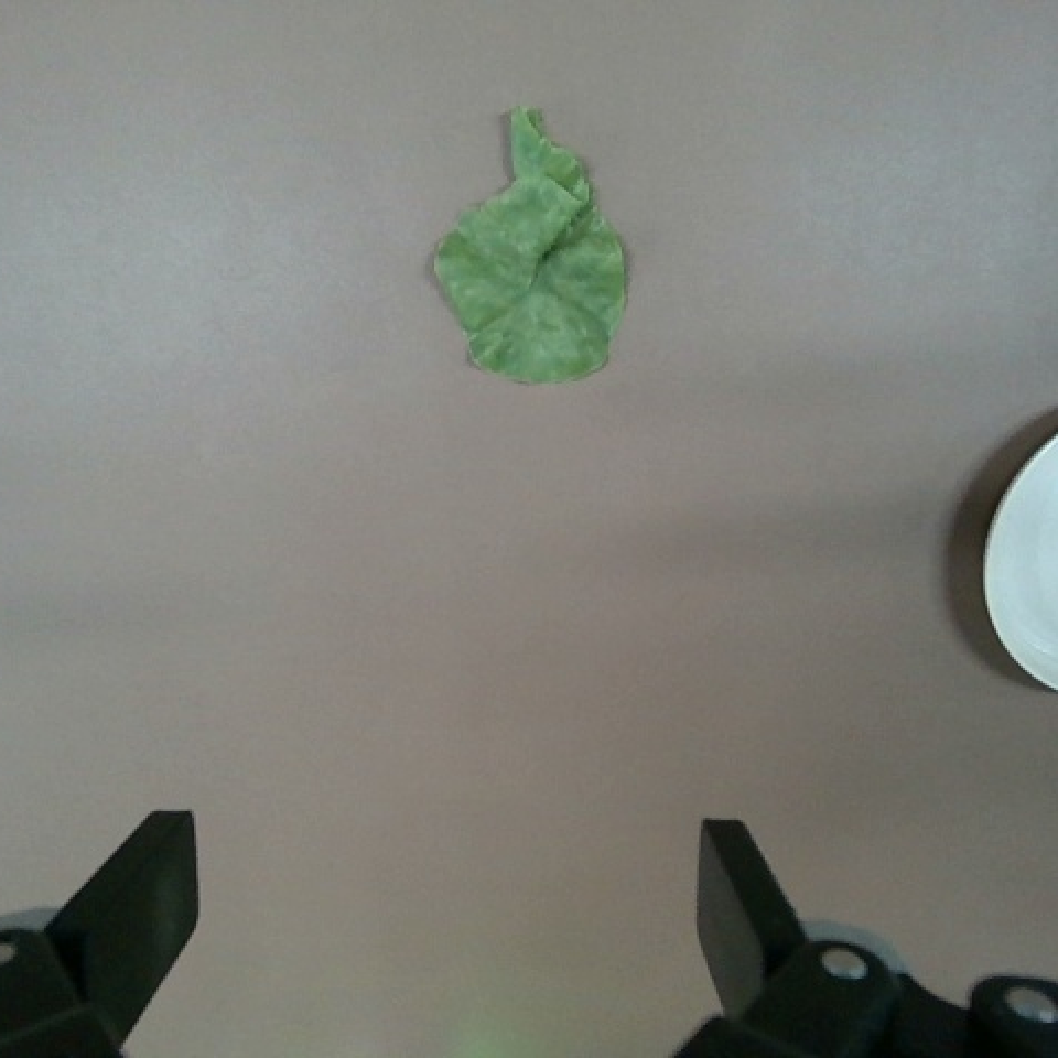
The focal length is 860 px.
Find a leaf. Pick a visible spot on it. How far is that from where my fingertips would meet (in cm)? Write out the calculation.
Where the fingertips would meet: at (449, 861), depth ≈ 16.4 cm
Leaf: at (527, 270), depth ≈ 49.0 cm
Forward = object depth − fingertip depth = 49.0 − 16.4 = 32.6 cm
Right of the fingertips ≈ 2.5 cm
Down from the fingertips ≈ -21.6 cm
Distance = √(forward² + right² + down²) = √(32.6² + 2.5² + (-21.6)²) = 39.2 cm
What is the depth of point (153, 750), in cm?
57.9
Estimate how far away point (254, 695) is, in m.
0.568
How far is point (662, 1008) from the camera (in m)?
0.631
